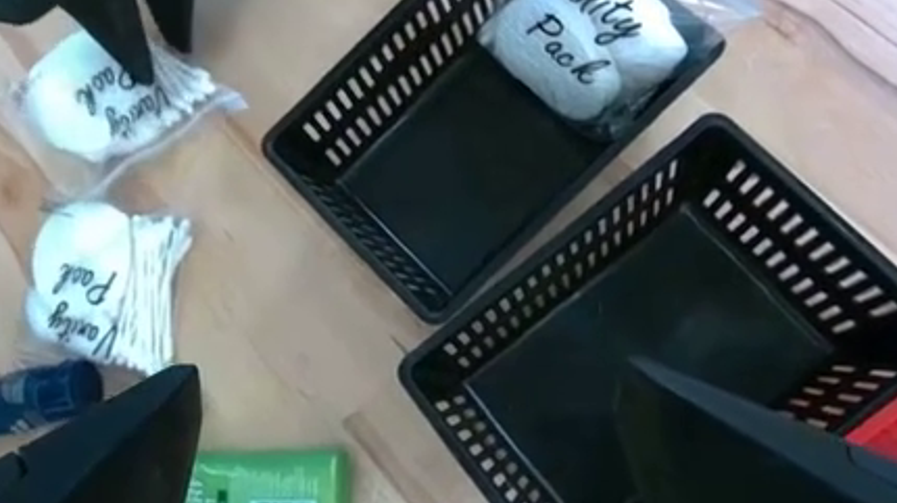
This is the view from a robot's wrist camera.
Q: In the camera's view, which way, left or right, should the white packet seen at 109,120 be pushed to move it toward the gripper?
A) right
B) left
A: A)
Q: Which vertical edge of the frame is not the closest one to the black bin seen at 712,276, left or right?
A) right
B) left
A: B)
